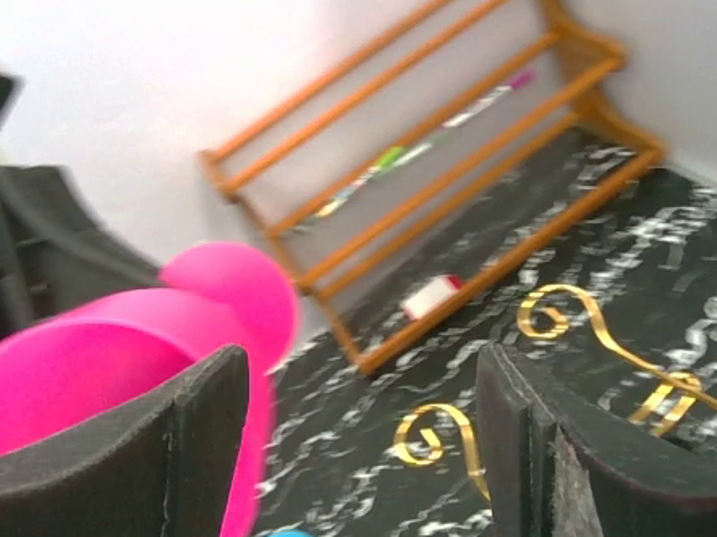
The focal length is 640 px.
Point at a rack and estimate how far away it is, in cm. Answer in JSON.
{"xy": [588, 57], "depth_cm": 81.7}
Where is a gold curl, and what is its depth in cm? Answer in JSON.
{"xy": [599, 325], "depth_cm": 72.9}
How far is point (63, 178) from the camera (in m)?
0.34
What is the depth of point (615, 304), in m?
0.74
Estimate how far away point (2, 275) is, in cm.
29.5
